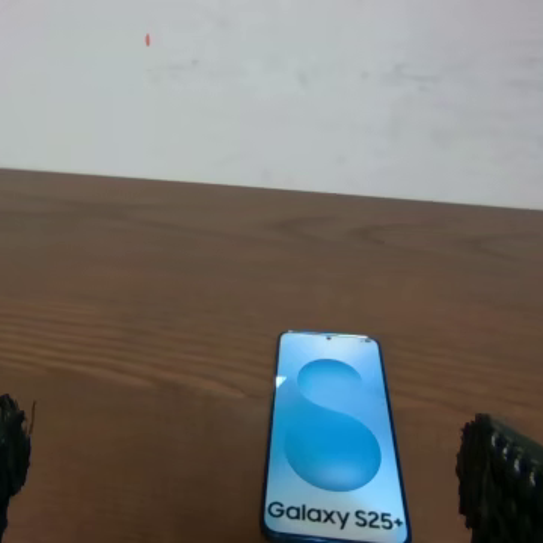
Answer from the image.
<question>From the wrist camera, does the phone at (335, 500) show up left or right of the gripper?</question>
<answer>Right</answer>
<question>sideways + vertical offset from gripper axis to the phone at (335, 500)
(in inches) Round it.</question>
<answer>Right: 2 in and down: 6 in</answer>
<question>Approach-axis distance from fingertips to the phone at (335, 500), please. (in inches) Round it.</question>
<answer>Around 4 in</answer>
